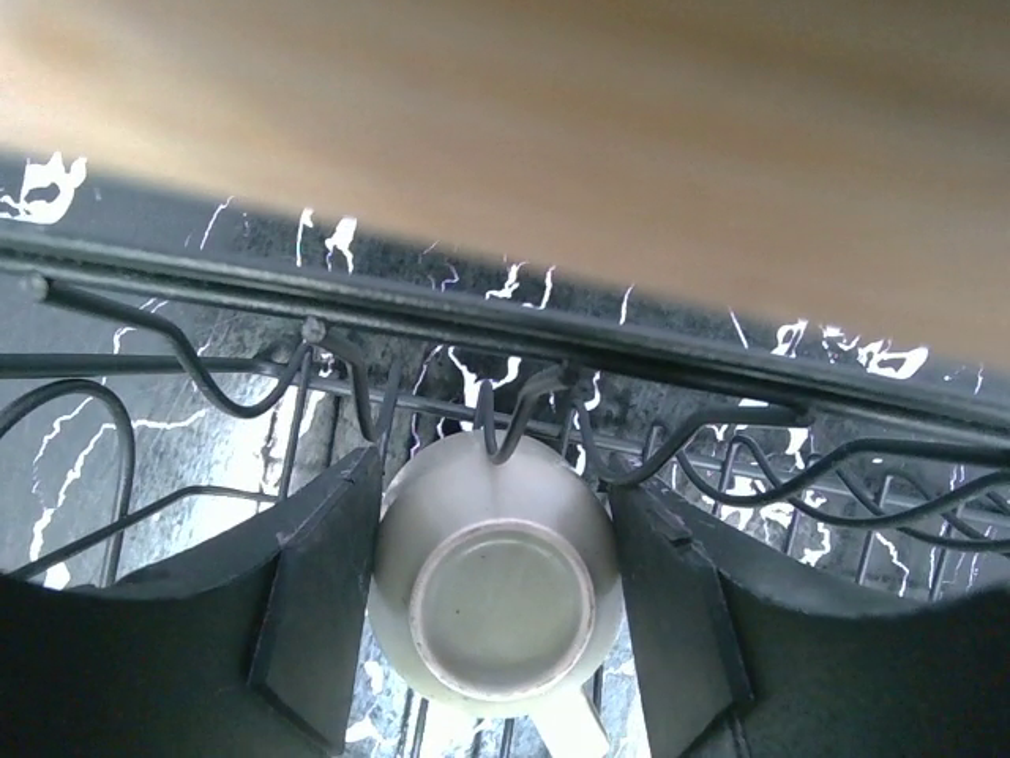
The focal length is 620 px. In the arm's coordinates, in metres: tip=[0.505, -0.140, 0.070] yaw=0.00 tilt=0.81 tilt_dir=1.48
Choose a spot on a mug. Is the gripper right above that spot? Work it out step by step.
Mug: pixel (496, 599)
Spot straight below the gripper: (499, 464)
Gap right in the image ≈ -0.003 m
Gap up in the image ≈ -0.020 m
Image right, in the arm's axes = (cos(yaw), sin(yaw)) = (cos(0.00), sin(0.00)) = (1.000, 0.000)
Image up, in the arm's axes = (-sin(yaw), cos(yaw)) = (0.000, 1.000)
Move = gap right * image right + gap up * image up = -0.003 * (1.000, 0.000) + (-0.020) * (0.000, 1.000) = (-0.003, -0.020) m
Goal = tip + move = (0.505, -0.140) + (-0.003, -0.020) = (0.502, -0.160) m
Distance to move = sqrt((-0.003)^2 + (-0.020)^2) = 0.02022 m
Lined up (within 0.02 m)? 0.02022 >= 0.02, so no
